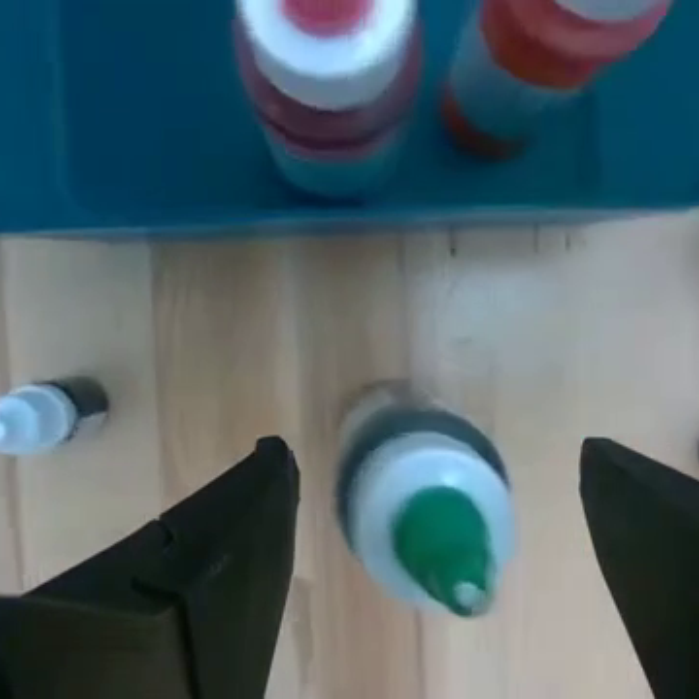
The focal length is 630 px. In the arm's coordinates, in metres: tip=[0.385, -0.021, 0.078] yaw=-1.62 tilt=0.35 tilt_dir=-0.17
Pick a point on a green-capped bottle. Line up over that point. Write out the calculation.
Green-capped bottle: pixel (424, 498)
Spot straight below the gripper: (442, 459)
Offset right in the picture ≈ -0.004 m
Offset up in the picture ≈ -0.004 m
Picture right, in the arm's axes = (cos(yaw), sin(yaw)) = (cos(-1.62), sin(-1.62)) = (-0.049, -0.999)
Picture up, in the arm's axes = (-sin(yaw), cos(yaw)) = (0.999, -0.049)
Move = offset right × picture right + offset up × picture up = -0.004 × (-0.049, -0.999) + (-0.004) × (0.999, -0.049) = (-0.004, 0.004) m
New position = tip + move = (0.385, -0.021) + (-0.004, 0.004) = (0.381, -0.017) m
Distance to move = √((-0.004)² + 0.004²) = 0.006 m
Lined up before moving (within 0.02 m)? 0.006 < 0.02, so yes
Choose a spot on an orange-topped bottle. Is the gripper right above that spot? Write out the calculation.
Orange-topped bottle: pixel (536, 47)
Spot straight below the gripper: (442, 459)
Offset right in the picture ≈ 0.020 m
Offset up in the picture ≈ 0.078 m
Picture right, in the arm's axes = (cos(yaw), sin(yaw)) = (cos(-1.62), sin(-1.62)) = (-0.049, -0.999)
Picture up, in the arm's axes = (-sin(yaw), cos(yaw)) = (0.999, -0.049)
Move = offset right × picture right + offset up × picture up = 0.020 × (-0.049, -0.999) + 0.078 × (0.999, -0.049) = (0.077, -0.024) m
New position = tip + move = (0.385, -0.021) + (0.077, -0.024) = (0.462, -0.045) m
Distance to move = √(0.077² + (-0.024)²) = 0.081 m
Lined up (within 0.02 m)? 0.081 ≥ 0.02, so no
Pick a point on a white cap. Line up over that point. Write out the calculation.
White cap: pixel (26, 420)
Spot straight below the gripper: (442, 459)
Offset right in the picture ≈ -0.094 m
Offset up in the picture ≈ 0.001 m
Picture right, in the arm's axes = (cos(yaw), sin(yaw)) = (cos(-1.62), sin(-1.62)) = (-0.049, -0.999)
Picture up, in the arm's axes = (-sin(yaw), cos(yaw)) = (0.999, -0.049)
Move = offset right × picture right + offset up × picture up = -0.094 × (-0.049, -0.999) + 0.001 × (0.999, -0.049) = (0.006, 0.094) m
New position = tip + move = (0.385, -0.021) + (0.006, 0.094) = (0.391, 0.073) m
Distance to move = √(0.006² + 0.094²) = 0.094 m
Lined up before moving (within 0.02 m)? 0.094 ≥ 0.02, so no
